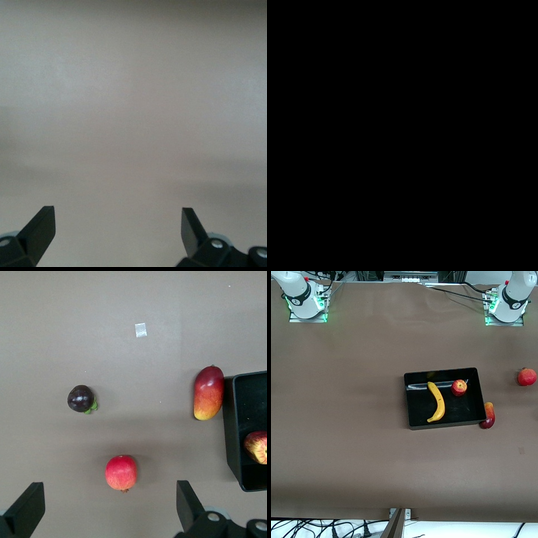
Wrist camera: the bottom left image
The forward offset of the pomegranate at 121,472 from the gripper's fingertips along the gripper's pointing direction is 33cm.
